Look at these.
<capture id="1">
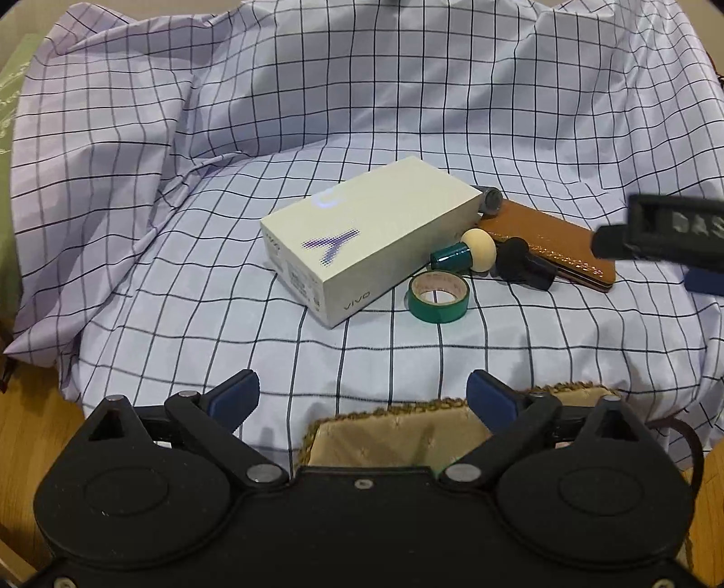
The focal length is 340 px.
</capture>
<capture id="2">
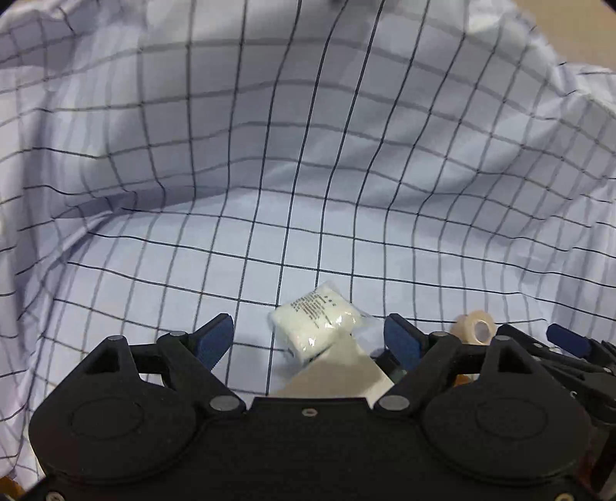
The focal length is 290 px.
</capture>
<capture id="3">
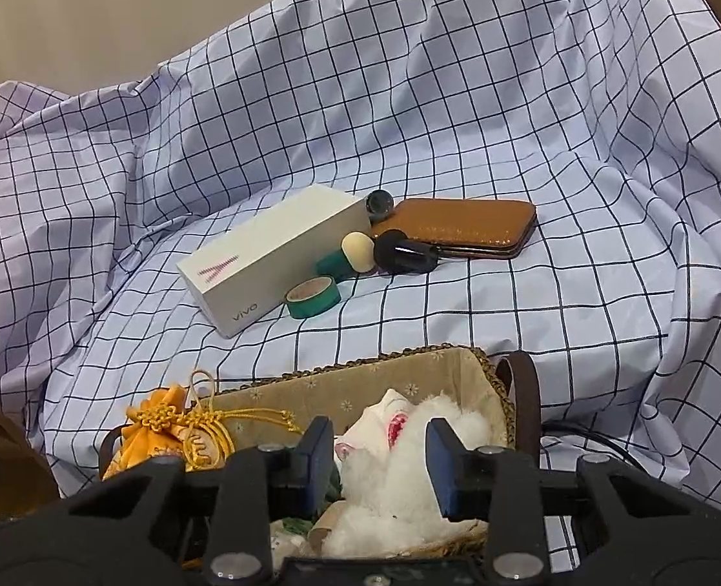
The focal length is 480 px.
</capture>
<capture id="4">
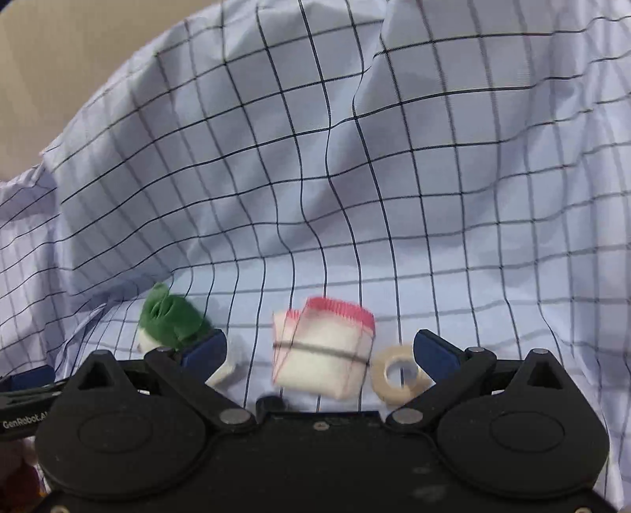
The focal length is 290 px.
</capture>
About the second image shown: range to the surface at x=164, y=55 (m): 0.144
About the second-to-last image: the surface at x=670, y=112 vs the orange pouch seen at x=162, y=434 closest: orange pouch seen at x=162, y=434
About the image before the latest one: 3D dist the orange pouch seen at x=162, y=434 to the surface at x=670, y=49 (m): 0.453
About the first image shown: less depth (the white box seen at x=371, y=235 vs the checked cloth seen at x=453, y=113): white box
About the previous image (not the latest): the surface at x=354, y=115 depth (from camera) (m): 0.625
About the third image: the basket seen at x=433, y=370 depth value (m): 0.326
